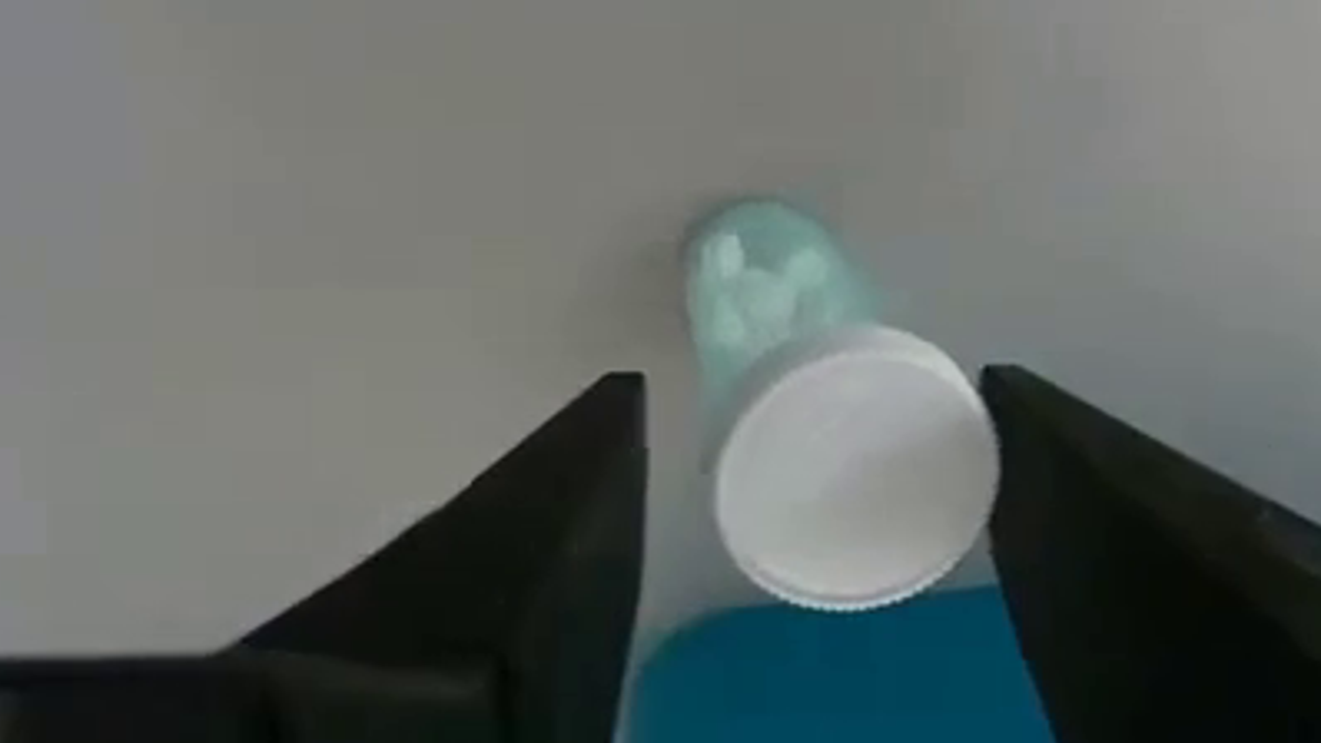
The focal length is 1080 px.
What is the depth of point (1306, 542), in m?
0.070
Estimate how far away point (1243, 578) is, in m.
0.065
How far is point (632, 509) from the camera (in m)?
0.090
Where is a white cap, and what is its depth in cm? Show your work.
Pixel: (857, 466)
Edges: (715, 467), (997, 467)
Size in the image = 997 − 715 = 282 px
Actual size ≈ 2.3 cm
Distance from the camera = focal length × actual size / size in the image = 1080 × 2.3 / 282 = 8.8 cm
